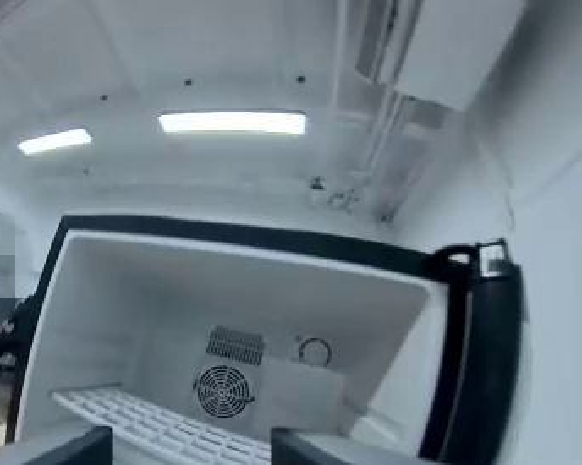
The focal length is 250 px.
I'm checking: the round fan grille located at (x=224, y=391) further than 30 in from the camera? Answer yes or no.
no
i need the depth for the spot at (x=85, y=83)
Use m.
That's 2.166 m.
